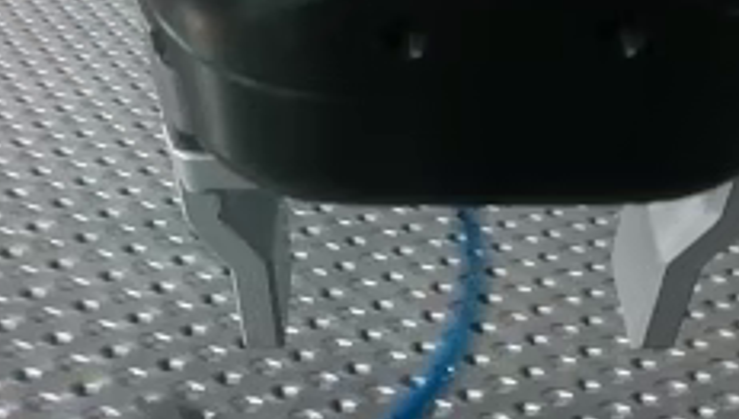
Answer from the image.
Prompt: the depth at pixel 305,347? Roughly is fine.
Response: Roughly 34 centimeters

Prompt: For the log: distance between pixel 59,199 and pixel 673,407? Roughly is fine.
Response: Roughly 26 centimeters

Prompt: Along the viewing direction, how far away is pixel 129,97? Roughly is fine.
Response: Roughly 50 centimeters

